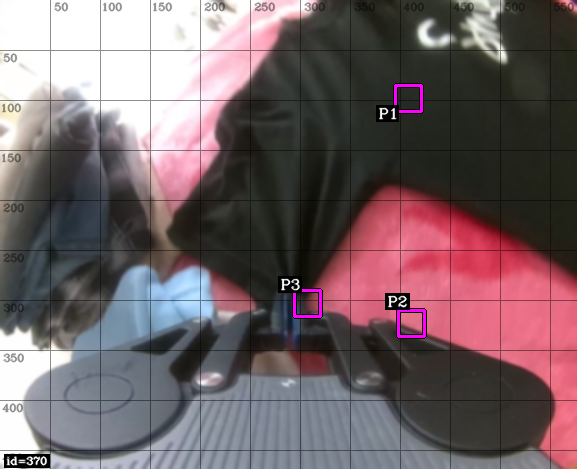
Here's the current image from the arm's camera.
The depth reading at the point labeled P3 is 5.9 inches.
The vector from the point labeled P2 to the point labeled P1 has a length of 5.5 inches.
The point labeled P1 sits 5.9 inches from the camera.
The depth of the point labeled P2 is 4.7 inches.
